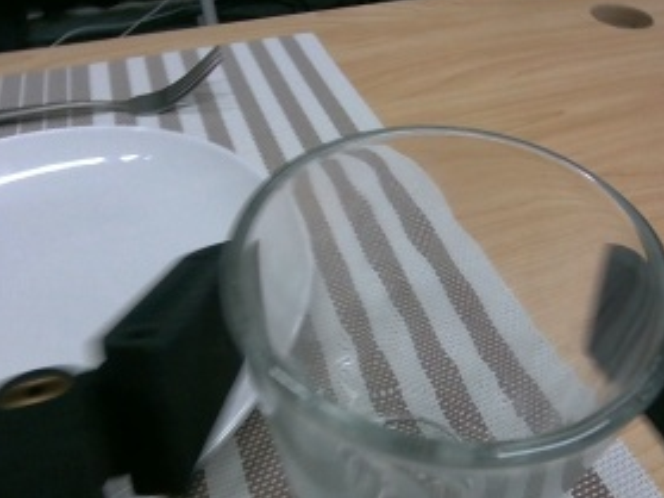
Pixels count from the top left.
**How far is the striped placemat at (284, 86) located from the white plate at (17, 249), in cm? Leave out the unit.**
17.1

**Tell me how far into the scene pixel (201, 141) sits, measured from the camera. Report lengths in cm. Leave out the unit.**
25.2

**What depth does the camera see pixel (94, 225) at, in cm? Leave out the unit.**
24.1

